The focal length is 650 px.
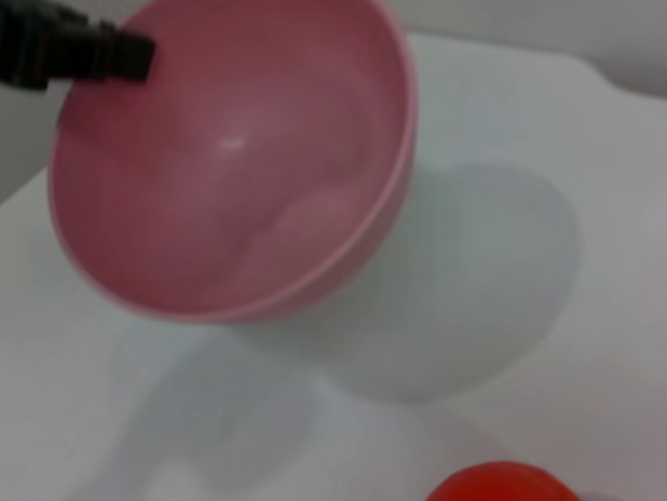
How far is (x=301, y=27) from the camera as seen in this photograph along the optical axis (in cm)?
28.8

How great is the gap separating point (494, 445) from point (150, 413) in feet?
0.610

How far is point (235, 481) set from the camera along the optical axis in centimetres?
30.8

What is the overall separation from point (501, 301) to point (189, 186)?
0.527 feet

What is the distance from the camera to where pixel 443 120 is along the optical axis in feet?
1.401

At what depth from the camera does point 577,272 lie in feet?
1.021

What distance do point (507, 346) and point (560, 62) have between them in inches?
8.56

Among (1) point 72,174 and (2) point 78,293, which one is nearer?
(1) point 72,174

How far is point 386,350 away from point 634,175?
156mm

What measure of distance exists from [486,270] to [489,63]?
18.4 cm

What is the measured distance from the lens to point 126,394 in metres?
0.372

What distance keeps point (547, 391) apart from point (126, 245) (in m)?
0.190

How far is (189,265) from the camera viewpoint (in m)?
0.295

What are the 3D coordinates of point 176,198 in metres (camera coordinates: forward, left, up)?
(0.312, 0.074, 0.025)

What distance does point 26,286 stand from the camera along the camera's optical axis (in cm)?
48.0

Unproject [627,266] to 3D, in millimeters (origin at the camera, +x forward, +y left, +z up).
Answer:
(303, -137, -7)

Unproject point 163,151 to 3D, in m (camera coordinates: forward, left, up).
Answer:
(0.311, 0.080, 0.047)

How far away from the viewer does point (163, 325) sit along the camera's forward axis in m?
0.398

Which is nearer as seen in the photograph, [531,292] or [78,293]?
[531,292]

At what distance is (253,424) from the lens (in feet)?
1.067
